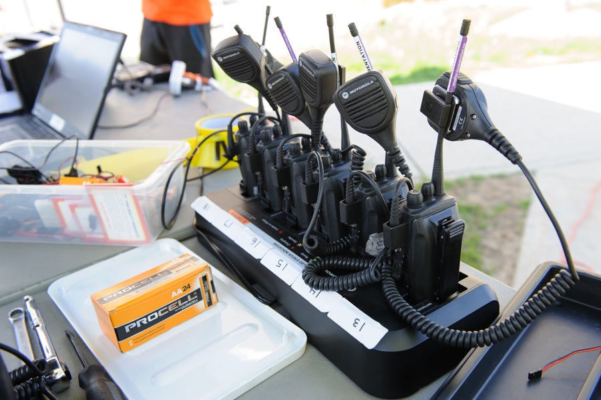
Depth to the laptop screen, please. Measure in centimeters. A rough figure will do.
117
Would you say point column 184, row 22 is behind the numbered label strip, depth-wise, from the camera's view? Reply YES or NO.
YES.
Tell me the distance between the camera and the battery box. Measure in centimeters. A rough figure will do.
68
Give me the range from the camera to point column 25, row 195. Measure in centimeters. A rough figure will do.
85
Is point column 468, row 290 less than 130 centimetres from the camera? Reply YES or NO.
YES.
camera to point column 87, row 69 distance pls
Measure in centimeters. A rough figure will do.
115
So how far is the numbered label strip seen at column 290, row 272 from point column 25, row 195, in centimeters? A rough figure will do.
35
